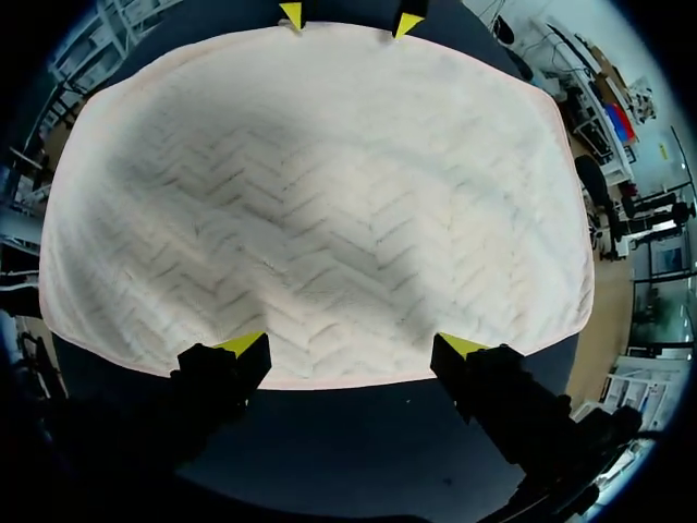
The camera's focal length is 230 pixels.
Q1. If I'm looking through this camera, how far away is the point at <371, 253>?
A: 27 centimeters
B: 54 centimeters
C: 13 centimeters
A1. C: 13 centimeters

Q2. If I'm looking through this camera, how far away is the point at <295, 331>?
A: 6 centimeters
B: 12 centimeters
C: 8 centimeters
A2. B: 12 centimeters

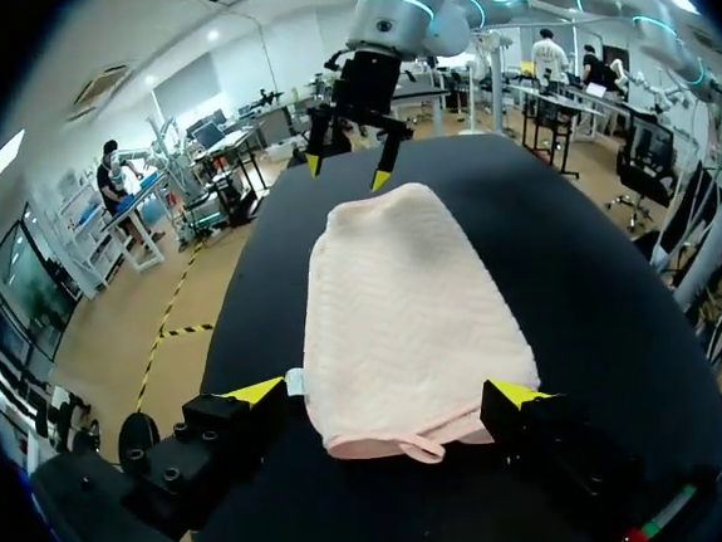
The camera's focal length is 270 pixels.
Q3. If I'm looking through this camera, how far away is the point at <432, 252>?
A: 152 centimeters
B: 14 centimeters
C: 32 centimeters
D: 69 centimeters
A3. C: 32 centimeters

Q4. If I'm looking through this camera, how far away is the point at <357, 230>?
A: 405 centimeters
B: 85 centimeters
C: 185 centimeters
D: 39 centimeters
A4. D: 39 centimeters

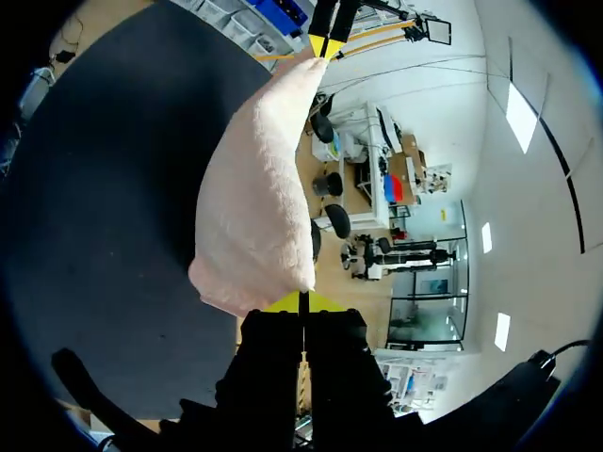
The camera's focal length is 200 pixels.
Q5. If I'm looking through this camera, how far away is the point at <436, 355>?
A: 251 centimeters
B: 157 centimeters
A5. A: 251 centimeters

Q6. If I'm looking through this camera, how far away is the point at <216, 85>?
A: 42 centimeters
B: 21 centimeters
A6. A: 42 centimeters

